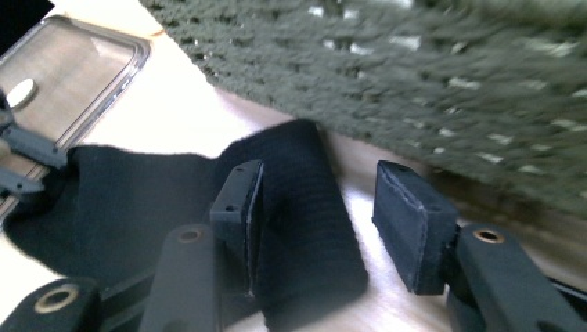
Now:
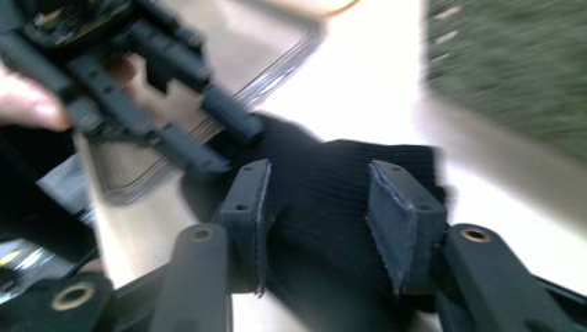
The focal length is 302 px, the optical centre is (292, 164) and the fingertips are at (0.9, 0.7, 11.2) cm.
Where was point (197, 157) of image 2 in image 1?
[8, 182]
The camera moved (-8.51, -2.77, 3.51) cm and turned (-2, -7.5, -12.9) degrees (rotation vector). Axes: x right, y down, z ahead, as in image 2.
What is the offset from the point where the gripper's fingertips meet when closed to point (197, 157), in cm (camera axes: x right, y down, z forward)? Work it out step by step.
Same point in image 1: (8, 182)
Lens distortion: small
Without the rotation = (8, 182) rotated by (2, 7.5, 12.9) degrees = (78, 117)
Parallax in x = 78 - 197 = -119 px
Pixels from centre = 78 - 292 = -214 px
Depth = (focal length * move right - pixels from centre * move ahead) / parallax = (302 * (-8.51) - (-214) * 3.51) / (-119) = (-2570.02 - (-751.14)) / (-119) = -1818.88 / (-119) = 15.3 cm
Right of the camera = (x - centre x) * depth / focal length = (197 - 292) * 15.3 / 302 = -4.8 cm
Down from the camera = (y - centre y) * depth / focal length = (157 - 164) * 15.3 / 302 = -0.4 cm
Offset = (right, down, depth) - fingertips = (-4.8, -0.4, 15.3) - (0.9, 0.7, 11.2) = (-5.7, -1.1, 4.1) cm
Between the fingers? no
